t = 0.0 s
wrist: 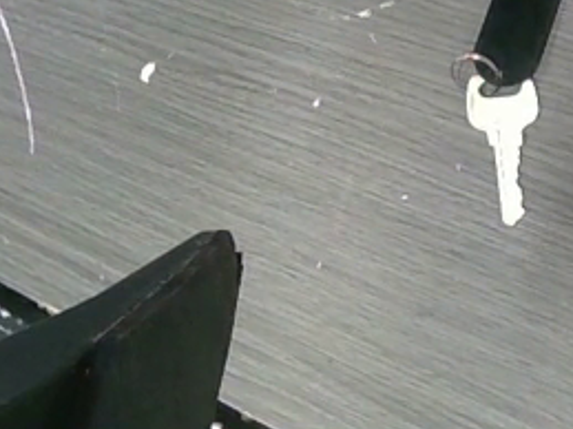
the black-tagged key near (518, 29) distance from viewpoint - 28 centimeters
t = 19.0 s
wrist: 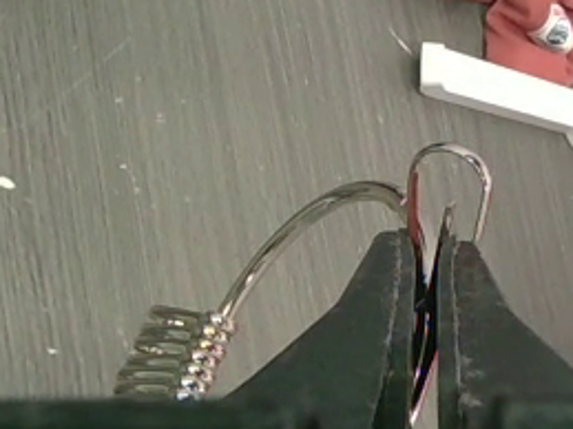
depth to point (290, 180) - 50 centimeters
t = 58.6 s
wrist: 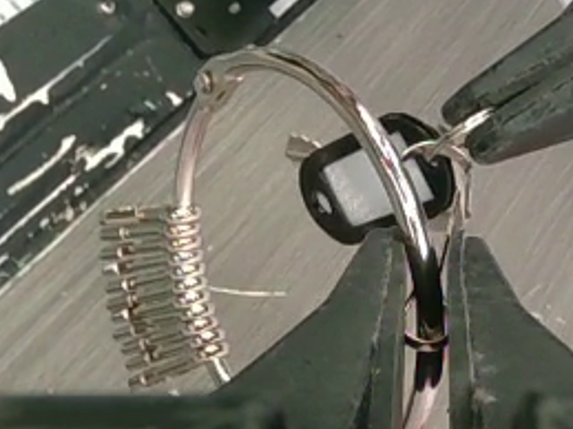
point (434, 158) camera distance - 15 centimeters
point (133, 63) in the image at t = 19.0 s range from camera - 47 centimeters
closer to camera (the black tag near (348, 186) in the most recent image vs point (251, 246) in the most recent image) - the black tag near (348, 186) in the most recent image
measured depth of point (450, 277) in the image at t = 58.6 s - 12 centimeters
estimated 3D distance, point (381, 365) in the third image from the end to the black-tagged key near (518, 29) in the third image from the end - 13 centimeters
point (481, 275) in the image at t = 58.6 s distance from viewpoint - 12 centimeters
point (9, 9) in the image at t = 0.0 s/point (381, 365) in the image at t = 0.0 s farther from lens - point (9, 9) in the image at t = 0.0 s
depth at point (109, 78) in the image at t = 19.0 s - 46 centimeters
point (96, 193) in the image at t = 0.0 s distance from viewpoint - 39 centimeters
